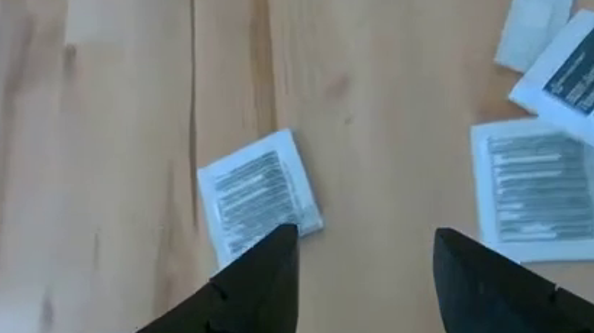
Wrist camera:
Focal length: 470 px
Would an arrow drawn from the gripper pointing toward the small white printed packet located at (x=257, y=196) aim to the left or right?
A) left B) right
A
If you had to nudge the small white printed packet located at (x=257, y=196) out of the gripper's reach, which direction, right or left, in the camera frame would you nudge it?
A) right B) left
B
